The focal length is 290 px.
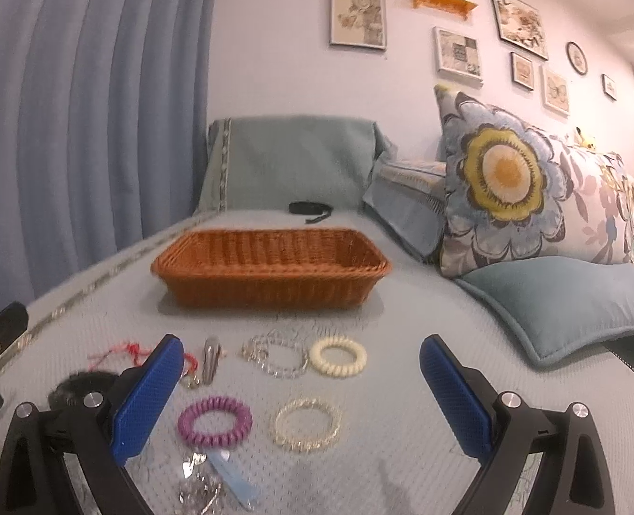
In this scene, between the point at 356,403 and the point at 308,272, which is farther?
the point at 308,272

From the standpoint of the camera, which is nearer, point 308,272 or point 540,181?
point 308,272

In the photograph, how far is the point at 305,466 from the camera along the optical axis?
0.154 m

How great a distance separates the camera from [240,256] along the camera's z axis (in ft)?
1.553

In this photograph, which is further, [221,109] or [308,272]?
[221,109]

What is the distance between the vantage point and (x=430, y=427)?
0.611 feet

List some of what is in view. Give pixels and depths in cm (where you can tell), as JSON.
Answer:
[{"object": "pearl bracelet", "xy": [306, 425]}, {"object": "cream coil tie", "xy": [338, 357]}, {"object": "blue clip", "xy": [236, 479], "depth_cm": 13.8}, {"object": "flowered cushion", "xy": [522, 190], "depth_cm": 41.3}, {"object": "purple coil tie", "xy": [215, 422]}, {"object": "silver chain", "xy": [201, 500]}]

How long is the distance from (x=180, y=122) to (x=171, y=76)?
0.744ft

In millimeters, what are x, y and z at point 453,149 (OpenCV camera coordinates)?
(258, -202, 473)

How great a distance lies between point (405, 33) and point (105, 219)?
1.683 m

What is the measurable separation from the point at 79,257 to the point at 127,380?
2.588 ft

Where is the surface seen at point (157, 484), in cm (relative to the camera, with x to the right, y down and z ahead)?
(-10.1, 14.7, 12.2)

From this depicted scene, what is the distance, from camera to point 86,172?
570 mm

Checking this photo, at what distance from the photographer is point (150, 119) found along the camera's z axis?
2.625 feet

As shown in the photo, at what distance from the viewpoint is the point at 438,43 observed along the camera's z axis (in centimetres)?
119.3

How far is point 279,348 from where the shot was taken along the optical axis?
11.01 inches

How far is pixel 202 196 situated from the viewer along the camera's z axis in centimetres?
124.1

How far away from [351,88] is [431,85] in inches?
18.16
